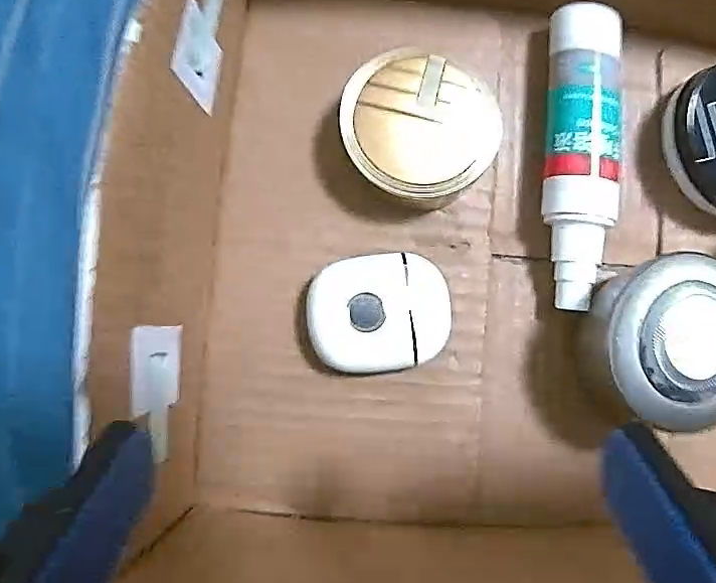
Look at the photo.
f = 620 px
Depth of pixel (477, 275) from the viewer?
Roughly 11.3 in.
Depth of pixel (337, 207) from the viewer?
Roughly 11.4 in.
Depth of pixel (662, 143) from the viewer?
Roughly 11.0 in.
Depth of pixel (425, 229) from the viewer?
Roughly 11.3 in.
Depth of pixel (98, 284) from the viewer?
Roughly 7.0 in.
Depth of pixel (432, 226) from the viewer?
Roughly 11.4 in.
